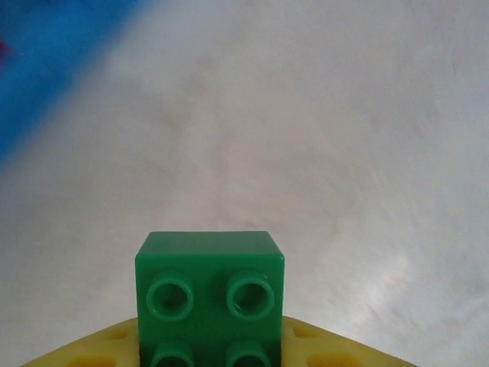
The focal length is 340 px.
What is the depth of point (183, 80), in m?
0.218
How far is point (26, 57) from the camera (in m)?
0.160
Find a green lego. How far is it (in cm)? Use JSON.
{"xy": [210, 286], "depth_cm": 7.2}
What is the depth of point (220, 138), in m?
0.216
